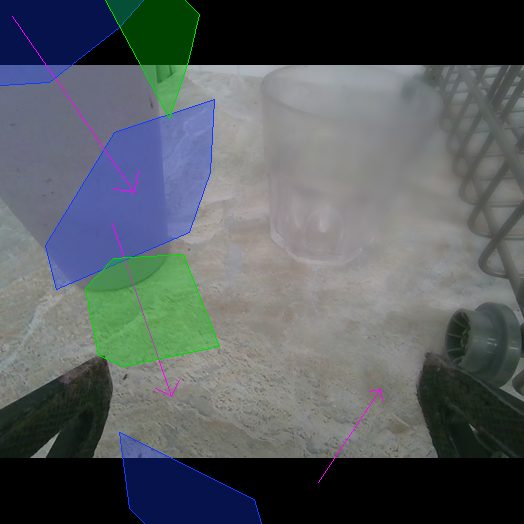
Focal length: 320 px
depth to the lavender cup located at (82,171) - 11.9 cm
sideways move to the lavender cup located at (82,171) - left 6.9 cm
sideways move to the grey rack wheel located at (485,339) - right 8.7 cm
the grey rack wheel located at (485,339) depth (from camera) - 12.5 cm
